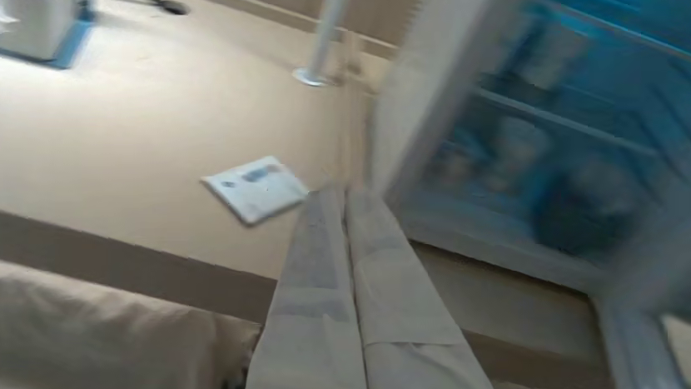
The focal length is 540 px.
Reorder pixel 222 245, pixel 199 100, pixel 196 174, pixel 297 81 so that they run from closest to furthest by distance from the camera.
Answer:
1. pixel 222 245
2. pixel 196 174
3. pixel 199 100
4. pixel 297 81

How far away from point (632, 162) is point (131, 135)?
684 millimetres

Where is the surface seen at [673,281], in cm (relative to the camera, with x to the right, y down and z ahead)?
(38.8, 10.5, 67.6)

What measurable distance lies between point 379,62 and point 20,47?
667 millimetres

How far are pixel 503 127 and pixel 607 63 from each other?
0.560 feet

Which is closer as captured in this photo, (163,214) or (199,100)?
(163,214)

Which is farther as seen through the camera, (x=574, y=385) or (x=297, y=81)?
(x=297, y=81)

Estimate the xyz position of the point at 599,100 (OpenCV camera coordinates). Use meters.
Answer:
(0.366, -0.135, 0.836)

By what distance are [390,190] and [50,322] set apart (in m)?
0.621

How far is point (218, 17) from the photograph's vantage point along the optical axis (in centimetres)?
107.2

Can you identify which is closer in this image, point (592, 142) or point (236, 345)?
point (592, 142)

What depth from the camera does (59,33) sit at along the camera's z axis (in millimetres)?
786

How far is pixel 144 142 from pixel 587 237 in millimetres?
610

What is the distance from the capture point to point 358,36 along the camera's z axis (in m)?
1.174

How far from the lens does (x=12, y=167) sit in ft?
2.015

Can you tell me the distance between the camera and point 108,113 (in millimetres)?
745

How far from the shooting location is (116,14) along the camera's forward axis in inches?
37.46

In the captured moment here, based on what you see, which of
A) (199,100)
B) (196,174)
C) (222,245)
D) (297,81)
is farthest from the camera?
(297,81)

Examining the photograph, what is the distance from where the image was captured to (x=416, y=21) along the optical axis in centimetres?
80.8

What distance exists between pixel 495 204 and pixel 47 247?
60.0 cm

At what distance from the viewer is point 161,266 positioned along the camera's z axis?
24.26 inches

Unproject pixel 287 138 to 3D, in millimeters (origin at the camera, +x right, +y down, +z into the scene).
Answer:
(-92, -86, 845)

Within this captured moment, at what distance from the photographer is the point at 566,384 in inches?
30.07
